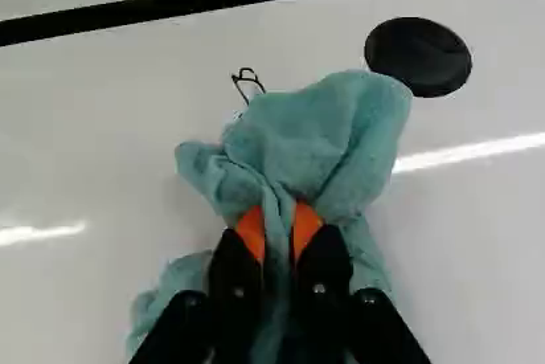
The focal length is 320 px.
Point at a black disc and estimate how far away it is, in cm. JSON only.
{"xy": [418, 52], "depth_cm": 27.3}
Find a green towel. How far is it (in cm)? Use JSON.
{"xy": [315, 144], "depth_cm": 16.8}
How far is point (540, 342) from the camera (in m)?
0.181
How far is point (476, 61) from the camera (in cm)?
27.1
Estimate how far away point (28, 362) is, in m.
0.176
